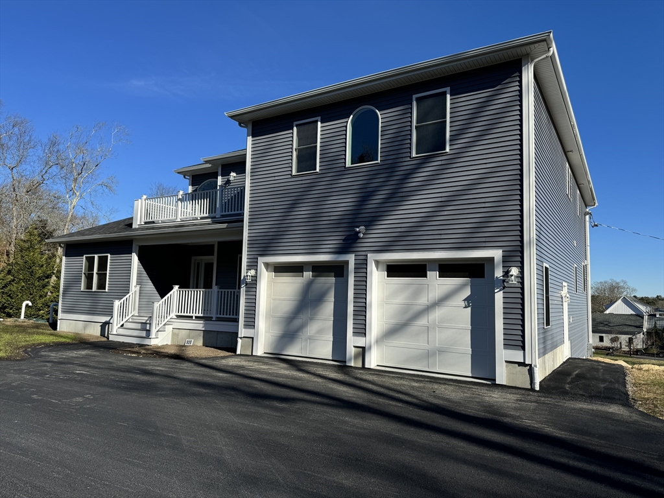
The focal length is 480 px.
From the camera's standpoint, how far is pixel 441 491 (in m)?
3.85

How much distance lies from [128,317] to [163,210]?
11.9ft

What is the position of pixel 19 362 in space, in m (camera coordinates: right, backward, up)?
(-6.66, -10.30, -2.41)

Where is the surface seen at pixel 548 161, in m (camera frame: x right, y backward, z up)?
(4.70, -10.50, 1.91)

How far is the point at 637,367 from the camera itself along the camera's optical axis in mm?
11727

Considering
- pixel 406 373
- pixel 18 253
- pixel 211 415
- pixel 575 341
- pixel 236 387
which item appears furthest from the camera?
pixel 18 253

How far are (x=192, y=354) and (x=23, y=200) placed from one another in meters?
28.5

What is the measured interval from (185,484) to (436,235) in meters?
6.78

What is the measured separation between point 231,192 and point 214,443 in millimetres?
10491

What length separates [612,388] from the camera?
8.64 m

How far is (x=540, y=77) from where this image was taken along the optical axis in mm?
9461

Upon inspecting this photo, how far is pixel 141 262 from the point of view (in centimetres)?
1606

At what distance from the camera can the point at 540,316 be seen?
884 centimetres

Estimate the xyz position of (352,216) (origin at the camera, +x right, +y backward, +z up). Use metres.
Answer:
(0.45, -10.52, 0.71)

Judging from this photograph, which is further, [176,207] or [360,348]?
[176,207]

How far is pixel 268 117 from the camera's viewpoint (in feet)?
40.0

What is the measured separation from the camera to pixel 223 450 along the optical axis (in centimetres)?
471

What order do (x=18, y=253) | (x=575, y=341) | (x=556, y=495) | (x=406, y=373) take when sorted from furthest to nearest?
1. (x=18, y=253)
2. (x=575, y=341)
3. (x=406, y=373)
4. (x=556, y=495)

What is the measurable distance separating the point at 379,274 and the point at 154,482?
6967 mm

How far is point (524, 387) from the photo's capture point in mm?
8266

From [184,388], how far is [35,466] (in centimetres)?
363

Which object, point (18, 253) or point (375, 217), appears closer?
point (375, 217)

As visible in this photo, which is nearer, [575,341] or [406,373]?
[406,373]
